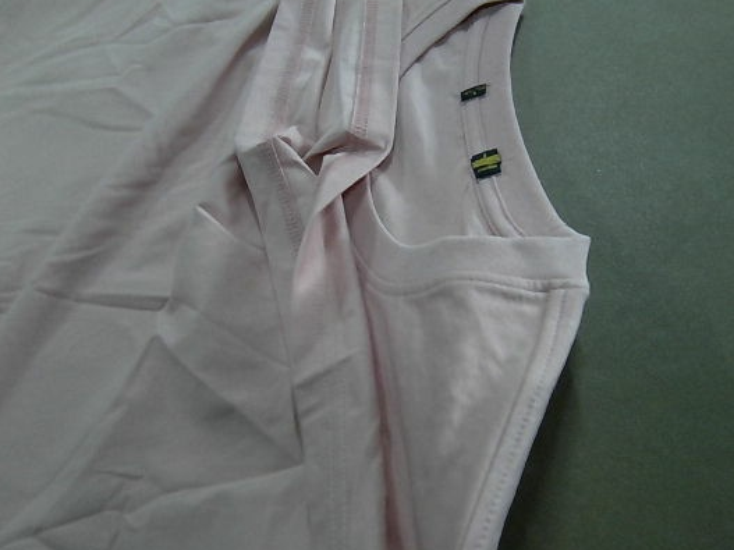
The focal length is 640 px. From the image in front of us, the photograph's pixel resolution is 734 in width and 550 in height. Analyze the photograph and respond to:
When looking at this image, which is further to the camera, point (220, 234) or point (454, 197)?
point (220, 234)

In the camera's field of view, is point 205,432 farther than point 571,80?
No

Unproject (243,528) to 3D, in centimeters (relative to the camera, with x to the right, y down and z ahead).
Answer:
(-4.6, 9.4, 23.9)

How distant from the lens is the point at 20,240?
0.337 meters

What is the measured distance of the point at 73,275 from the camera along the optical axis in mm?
317

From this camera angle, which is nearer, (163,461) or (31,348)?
(163,461)

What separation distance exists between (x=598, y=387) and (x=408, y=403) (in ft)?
0.226

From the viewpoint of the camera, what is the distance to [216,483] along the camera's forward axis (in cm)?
25.0

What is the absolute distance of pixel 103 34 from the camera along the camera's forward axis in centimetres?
40.1

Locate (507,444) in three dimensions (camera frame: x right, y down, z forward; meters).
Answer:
(0.045, 0.055, 0.205)

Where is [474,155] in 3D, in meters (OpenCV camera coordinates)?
(0.048, -0.054, 0.289)

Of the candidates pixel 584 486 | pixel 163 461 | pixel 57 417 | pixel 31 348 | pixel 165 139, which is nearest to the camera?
pixel 584 486

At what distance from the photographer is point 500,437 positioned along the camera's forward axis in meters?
0.207

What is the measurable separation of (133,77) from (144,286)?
0.141 m

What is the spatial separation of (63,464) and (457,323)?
6.87 inches

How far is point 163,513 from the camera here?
250mm

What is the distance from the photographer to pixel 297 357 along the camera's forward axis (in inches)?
9.90

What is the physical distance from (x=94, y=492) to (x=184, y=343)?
0.226 feet

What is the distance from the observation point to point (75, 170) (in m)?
0.351

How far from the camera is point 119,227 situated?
324mm

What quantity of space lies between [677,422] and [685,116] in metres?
0.134

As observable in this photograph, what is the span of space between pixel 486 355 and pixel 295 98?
172 mm

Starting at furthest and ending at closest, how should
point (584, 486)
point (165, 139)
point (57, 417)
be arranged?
point (165, 139), point (57, 417), point (584, 486)
